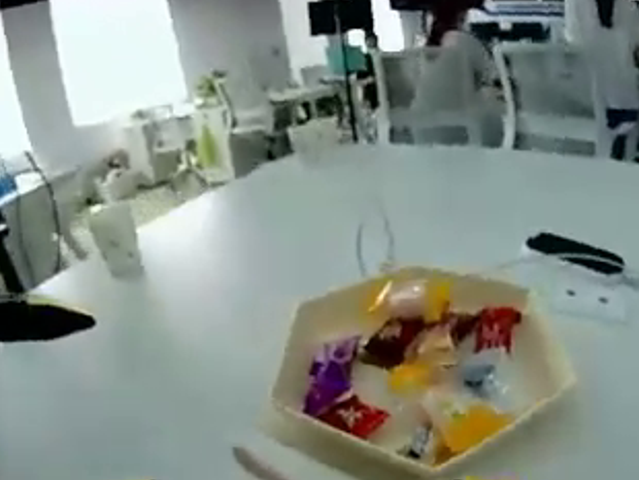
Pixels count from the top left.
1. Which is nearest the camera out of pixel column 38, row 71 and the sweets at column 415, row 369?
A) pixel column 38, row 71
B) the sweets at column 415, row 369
B
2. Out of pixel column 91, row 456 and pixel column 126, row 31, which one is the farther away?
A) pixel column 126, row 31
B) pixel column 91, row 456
A
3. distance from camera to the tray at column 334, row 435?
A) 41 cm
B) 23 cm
B
